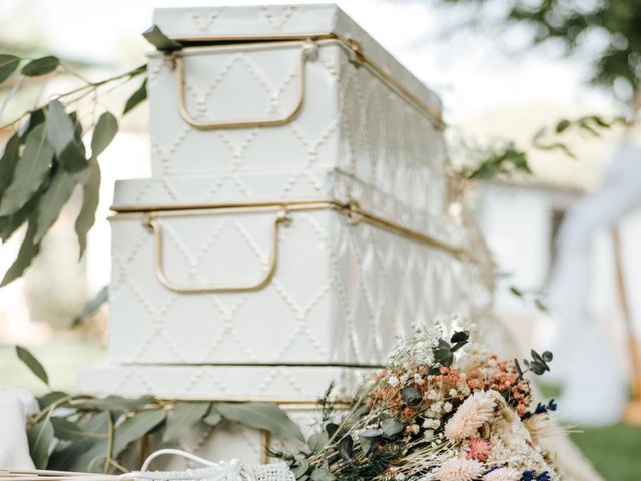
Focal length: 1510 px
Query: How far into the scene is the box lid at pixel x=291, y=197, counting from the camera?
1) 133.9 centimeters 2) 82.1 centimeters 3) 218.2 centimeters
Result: 1)
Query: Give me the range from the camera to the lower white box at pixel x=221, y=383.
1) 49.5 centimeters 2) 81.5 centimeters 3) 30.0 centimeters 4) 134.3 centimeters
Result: 4)
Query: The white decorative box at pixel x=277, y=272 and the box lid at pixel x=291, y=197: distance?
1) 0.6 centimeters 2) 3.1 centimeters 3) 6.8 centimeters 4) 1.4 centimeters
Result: 3)
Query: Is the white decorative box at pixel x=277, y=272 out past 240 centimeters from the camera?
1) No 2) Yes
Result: 1)
